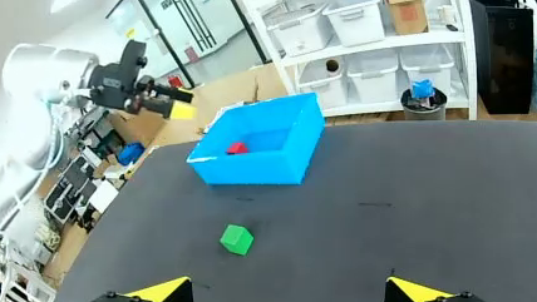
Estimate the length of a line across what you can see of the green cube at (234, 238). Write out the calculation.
Physical size ~ 4.3 cm
Edges: (223, 233), (250, 246)
Size in the image = sqrt((250 - 223)**2 + (246 - 233)**2) = 30 px
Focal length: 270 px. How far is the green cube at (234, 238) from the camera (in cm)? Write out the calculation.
Distance = focal length * physical size / size in the image = 270 * 4.3 / 30 = 38.7 cm
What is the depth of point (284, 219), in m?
0.382
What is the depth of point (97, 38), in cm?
325.9
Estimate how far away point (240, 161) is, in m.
0.416
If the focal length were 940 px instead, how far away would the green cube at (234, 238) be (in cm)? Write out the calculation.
Distance = focal length * physical size / size in the image = 940 * 4.3 / 30 = 134.7 cm
